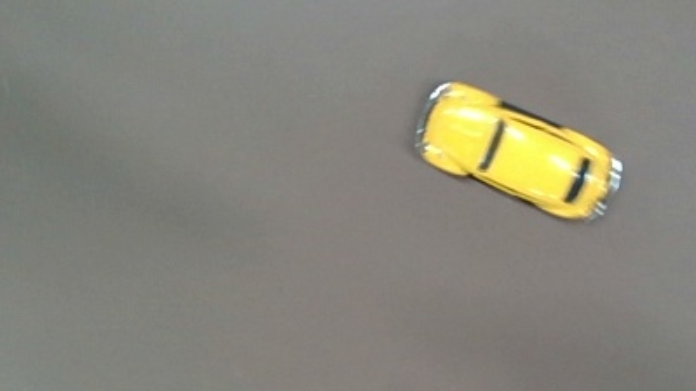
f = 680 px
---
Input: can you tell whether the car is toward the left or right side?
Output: Right.
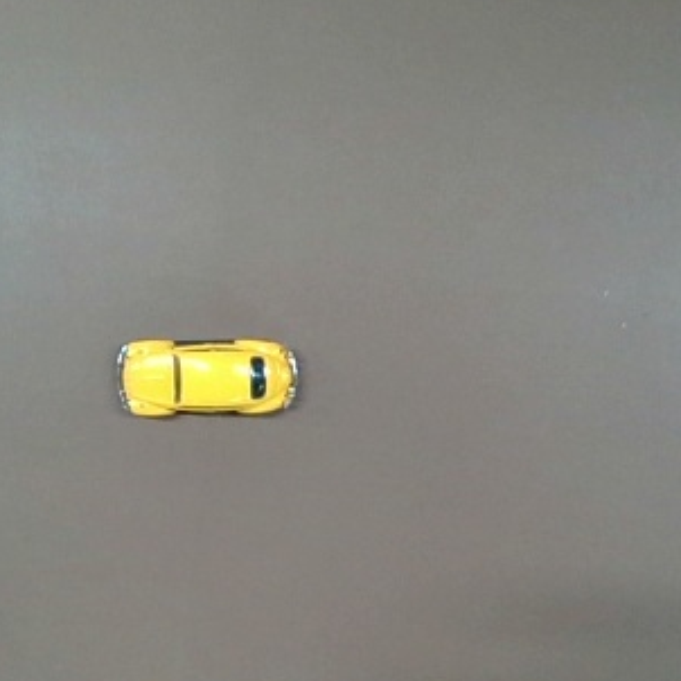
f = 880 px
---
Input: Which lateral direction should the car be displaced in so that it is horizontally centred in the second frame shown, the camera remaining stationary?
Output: Right.
